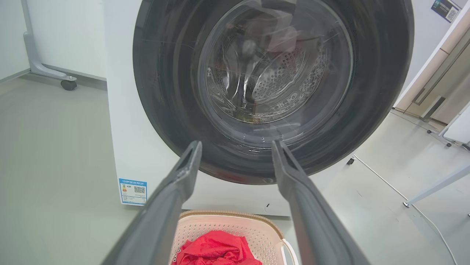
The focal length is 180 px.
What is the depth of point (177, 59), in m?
0.293
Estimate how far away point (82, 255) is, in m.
0.413
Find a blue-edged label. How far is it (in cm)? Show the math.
Pixel: (133, 188)
Endpoints: (120, 190), (146, 194)
Size in pixels = sqrt((146 - 120)^2 + (194 - 190)^2) = 26 px
Physical size ≈ 7.2 cm
Depth = focal length * physical size / size in pixels = 180 * 7.2 / 26 = 49.8 cm
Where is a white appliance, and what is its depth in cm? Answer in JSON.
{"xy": [346, 48], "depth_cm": 31.5}
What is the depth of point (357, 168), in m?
1.198
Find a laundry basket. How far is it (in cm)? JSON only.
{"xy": [248, 225], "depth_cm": 49.8}
